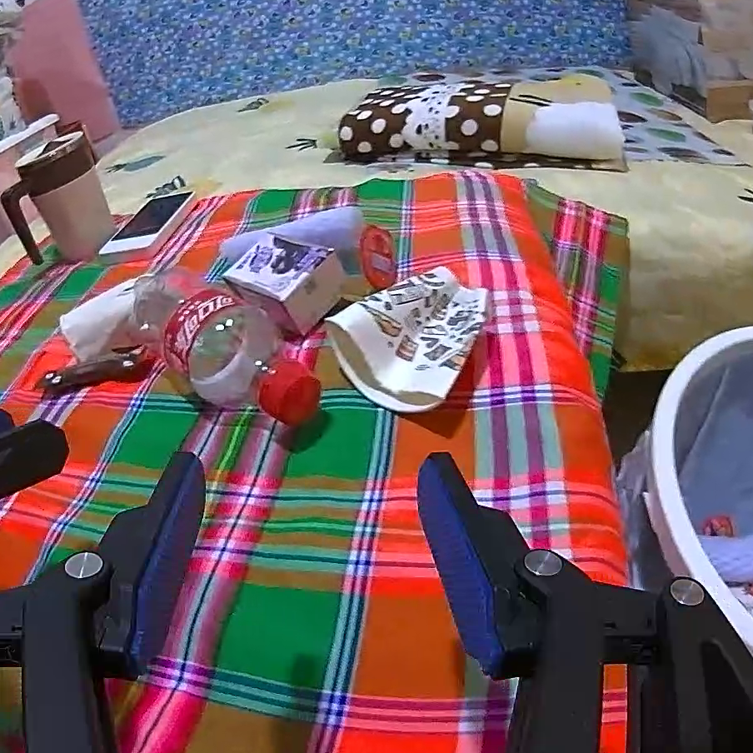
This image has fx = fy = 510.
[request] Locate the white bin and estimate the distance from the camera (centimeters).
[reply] [684, 451], 27 cm
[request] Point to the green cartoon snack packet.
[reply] Green cartoon snack packet not visible.
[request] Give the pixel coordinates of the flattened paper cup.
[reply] [419, 335]
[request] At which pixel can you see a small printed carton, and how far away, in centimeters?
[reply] [292, 276], 33 cm
